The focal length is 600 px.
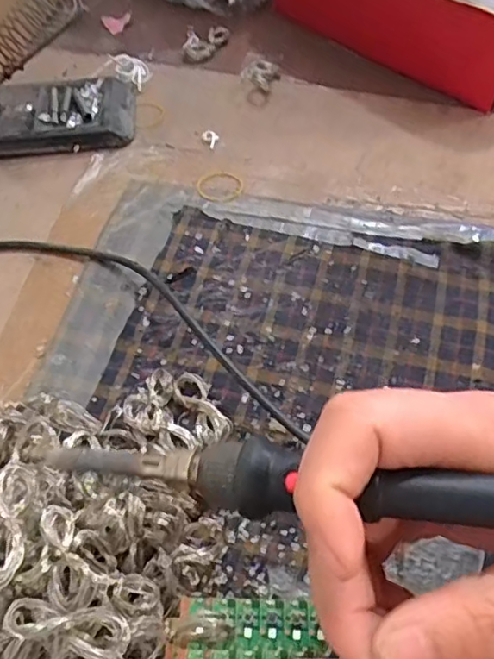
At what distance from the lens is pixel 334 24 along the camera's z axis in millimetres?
479

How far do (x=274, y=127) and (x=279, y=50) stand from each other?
88mm

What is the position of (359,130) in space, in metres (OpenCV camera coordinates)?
(0.080, -0.141, 0.438)

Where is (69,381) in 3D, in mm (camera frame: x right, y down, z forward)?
(-100, 29, 336)

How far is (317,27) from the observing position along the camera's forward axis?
496mm

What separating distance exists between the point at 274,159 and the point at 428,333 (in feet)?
0.55

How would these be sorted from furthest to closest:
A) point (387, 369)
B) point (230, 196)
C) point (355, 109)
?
point (355, 109) → point (230, 196) → point (387, 369)

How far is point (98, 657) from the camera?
21.0cm

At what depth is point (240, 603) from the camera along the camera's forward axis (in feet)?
0.82

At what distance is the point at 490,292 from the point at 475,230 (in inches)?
1.90

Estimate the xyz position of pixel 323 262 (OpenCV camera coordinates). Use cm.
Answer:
(4.7, -4.1, 37.4)

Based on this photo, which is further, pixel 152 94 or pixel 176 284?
pixel 152 94

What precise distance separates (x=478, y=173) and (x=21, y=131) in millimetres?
318

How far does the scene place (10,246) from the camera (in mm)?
391

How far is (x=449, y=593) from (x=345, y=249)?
255 mm

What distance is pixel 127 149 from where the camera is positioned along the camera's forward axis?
438mm

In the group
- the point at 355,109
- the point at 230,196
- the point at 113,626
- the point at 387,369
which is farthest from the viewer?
the point at 355,109

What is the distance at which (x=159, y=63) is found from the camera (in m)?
0.49

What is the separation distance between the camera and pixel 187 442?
12.16 inches

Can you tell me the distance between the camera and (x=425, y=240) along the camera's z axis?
14.96 inches

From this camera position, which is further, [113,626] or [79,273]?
[79,273]

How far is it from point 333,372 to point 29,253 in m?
0.21

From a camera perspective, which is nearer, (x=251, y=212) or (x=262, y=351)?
(x=262, y=351)
